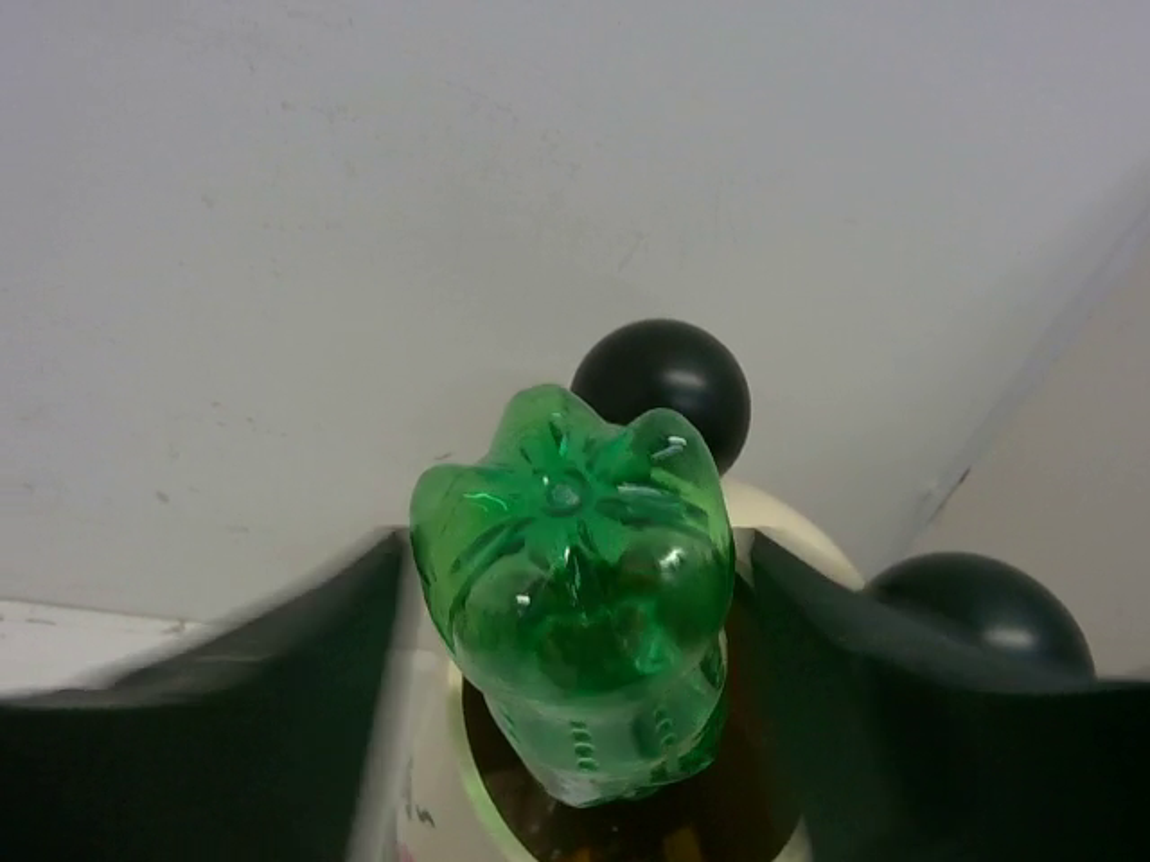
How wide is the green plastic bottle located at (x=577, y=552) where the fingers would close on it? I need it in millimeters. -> 53 mm.
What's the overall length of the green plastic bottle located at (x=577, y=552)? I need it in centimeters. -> 8.8 cm.
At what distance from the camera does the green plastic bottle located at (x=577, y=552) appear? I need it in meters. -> 0.114 m.
